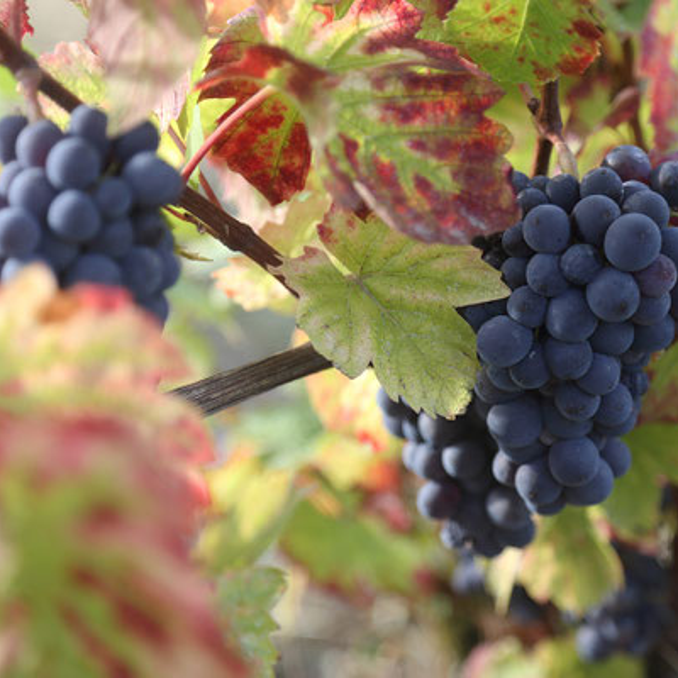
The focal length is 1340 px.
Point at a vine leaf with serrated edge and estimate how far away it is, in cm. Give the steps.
Position in the image: (394, 309)
Edges: (305, 248), (475, 372)
Apparent size = √((475 − 305)² + (372 − 248)²) = 210 px
Actual size ≈ 6.8 cm
Distance from the camera = focal length × actual size ÷ apparent size = 1340 × 6.8 ÷ 210 = 43.4 cm
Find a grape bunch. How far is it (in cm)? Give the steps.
Position in the image: (595, 316)
Edges: (521, 492), (670, 160)
Apparent size = √((670 − 521)² + (492 − 160)²) = 364 px
Actual size ≈ 11.7 cm
Distance from the camera = focal length × actual size ÷ apparent size = 1340 × 11.7 ÷ 364 = 43.1 cm
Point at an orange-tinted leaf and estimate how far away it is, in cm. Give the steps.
Position in the image: (421, 151)
Edges: (331, 94), (516, 216)
Apparent size = √((516 − 331)² + (216 − 94)²) = 222 px
Actual size ≈ 6.6 cm
Distance from the camera = focal length × actual size ÷ apparent size = 1340 × 6.6 ÷ 222 = 39.8 cm
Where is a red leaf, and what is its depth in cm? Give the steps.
Position in the image: (261, 126)
Edges: (229, 24), (283, 200)
Apparent size = √((283 − 229)² + (200 − 24)²) = 184 px
Actual size ≈ 6.3 cm
Distance from the camera = focal length × actual size ÷ apparent size = 1340 × 6.3 ÷ 184 = 45.9 cm
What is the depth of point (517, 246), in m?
0.432
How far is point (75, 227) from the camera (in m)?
0.353
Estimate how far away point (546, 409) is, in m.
0.446
